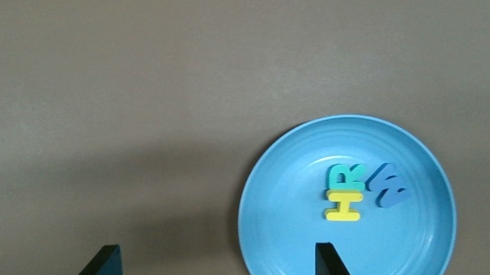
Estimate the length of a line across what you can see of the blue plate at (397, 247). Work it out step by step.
Real span ≈ 19.5 cm
Opposite edges: (239, 233), (453, 199)
Span in pixels = √((453 − 239)² + (233 − 199)²) = 217 px
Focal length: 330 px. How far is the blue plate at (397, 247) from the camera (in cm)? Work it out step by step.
Distance from the camera = focal length × real span ÷ span in pixels = 330 × 19.5 ÷ 217 = 29.7 cm
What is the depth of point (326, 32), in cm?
31.8
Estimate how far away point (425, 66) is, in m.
0.319
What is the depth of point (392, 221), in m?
0.314
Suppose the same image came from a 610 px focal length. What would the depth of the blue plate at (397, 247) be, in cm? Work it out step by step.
Distance from the camera = focal length × real span ÷ span in pixels = 610 × 19.5 ÷ 217 = 54.8 cm
